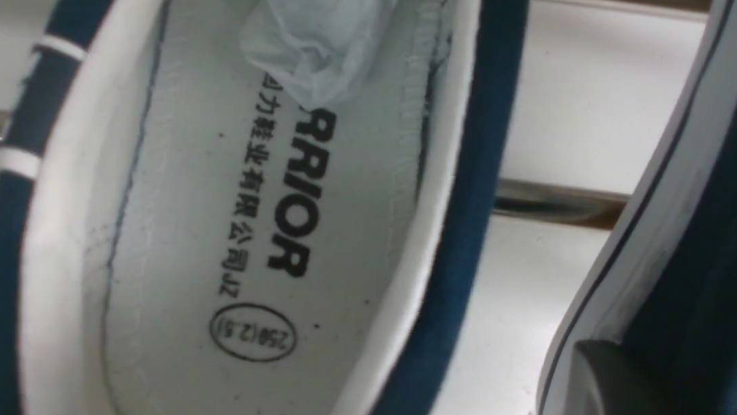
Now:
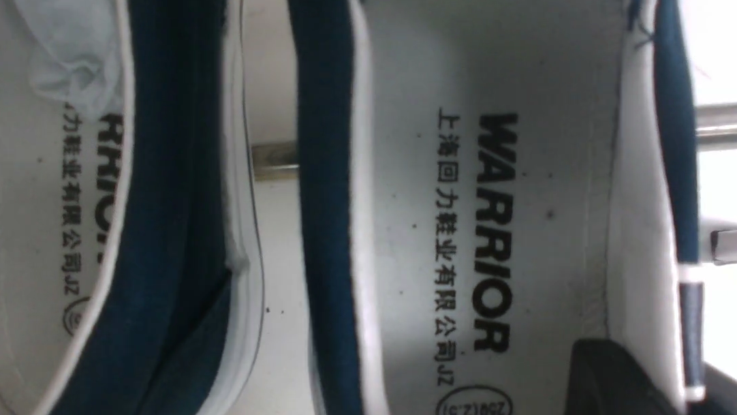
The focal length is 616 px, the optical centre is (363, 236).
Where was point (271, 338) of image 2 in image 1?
hidden
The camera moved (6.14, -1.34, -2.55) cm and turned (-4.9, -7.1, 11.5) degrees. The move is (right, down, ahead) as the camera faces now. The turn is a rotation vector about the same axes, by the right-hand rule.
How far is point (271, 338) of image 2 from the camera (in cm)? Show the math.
Match in image 1: hidden, so can't triangulate
Depth: about 24.4 cm
